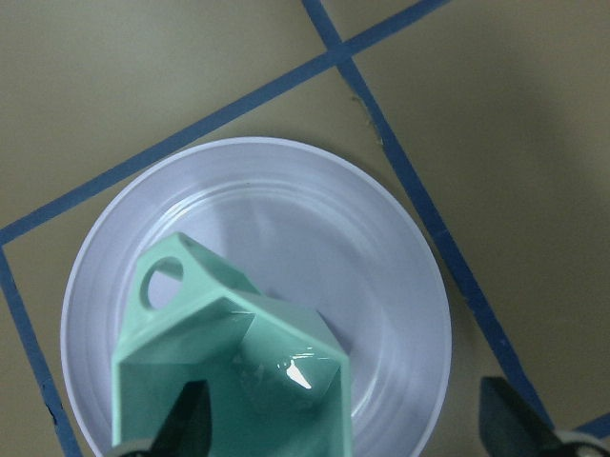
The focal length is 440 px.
Question: Is the surface at (254,195) less than 10 centimeters away from where the picture was taken?
Answer: no

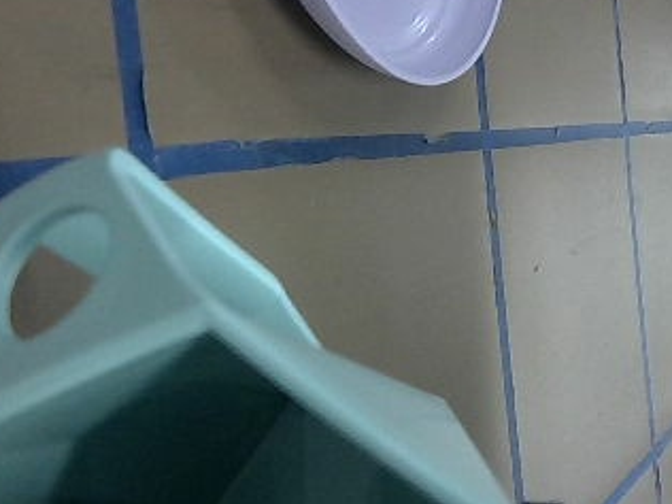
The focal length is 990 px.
Question: Is the surface at (298,358) less than 6 centimeters away from where the picture was taken?
Answer: no

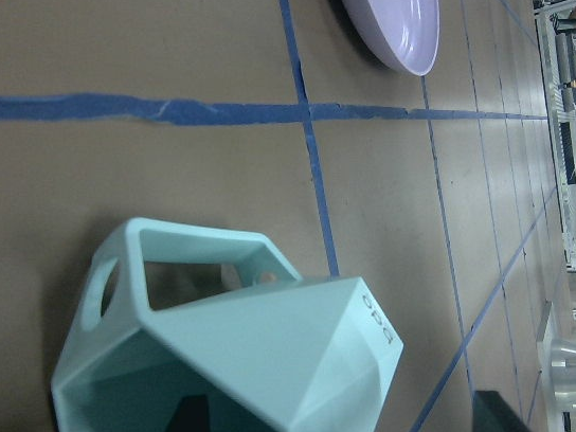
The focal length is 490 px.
Question: Is the surface at (126,228) less than 30 centimeters away from where the picture was taken?
Answer: yes

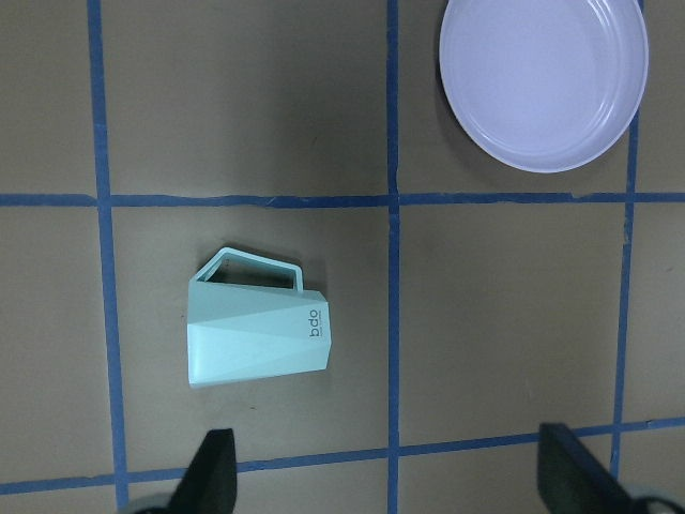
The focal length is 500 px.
Question: Is the surface at (507,351) less than 63 centimeters away from where the picture was taken?
Answer: yes

